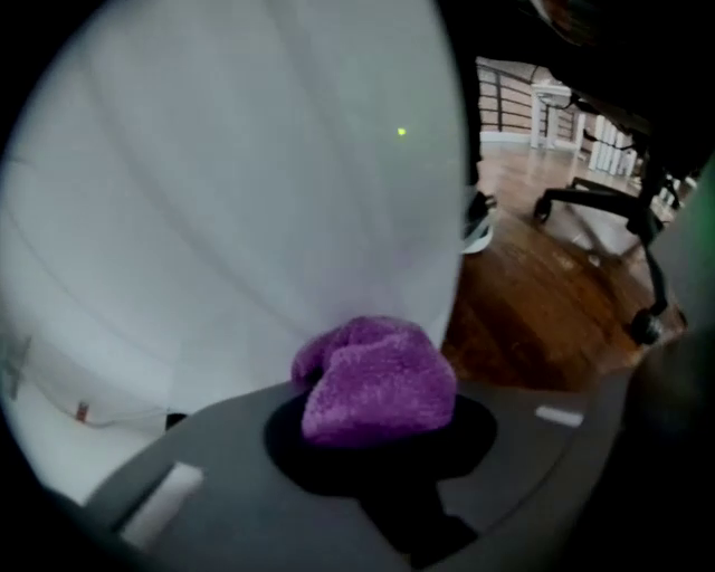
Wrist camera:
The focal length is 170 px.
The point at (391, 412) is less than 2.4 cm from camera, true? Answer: No.
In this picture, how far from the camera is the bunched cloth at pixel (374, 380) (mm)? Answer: 59 mm.
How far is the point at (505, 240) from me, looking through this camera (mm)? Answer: 328 mm.
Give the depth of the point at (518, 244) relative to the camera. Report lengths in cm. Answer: 30.7 cm.
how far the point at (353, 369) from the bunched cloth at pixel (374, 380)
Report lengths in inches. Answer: 0.4 in.
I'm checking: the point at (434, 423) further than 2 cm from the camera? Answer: Yes.
